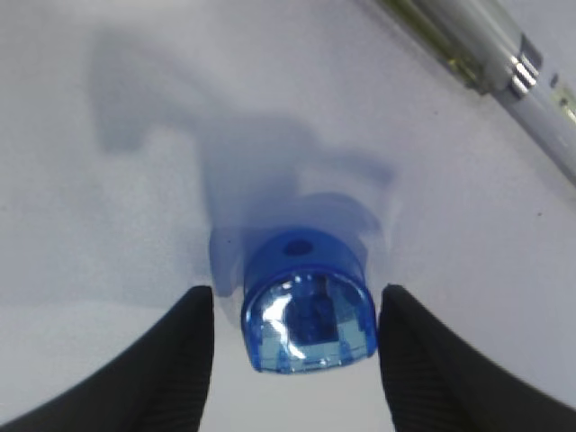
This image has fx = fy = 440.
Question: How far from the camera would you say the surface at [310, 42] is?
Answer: 10.0 centimeters

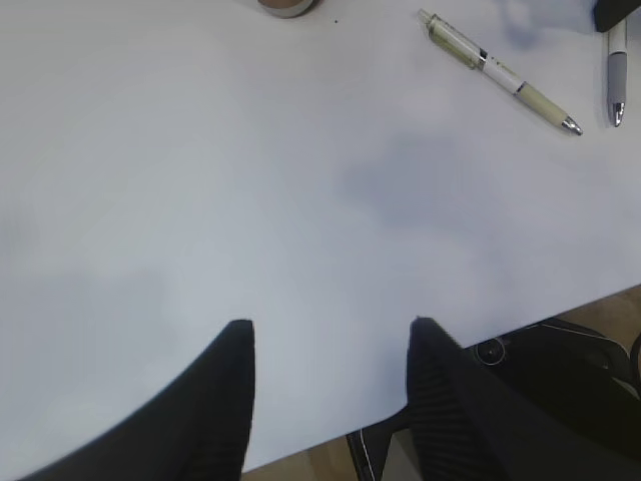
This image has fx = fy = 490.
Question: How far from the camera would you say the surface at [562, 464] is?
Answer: 6.4 centimeters

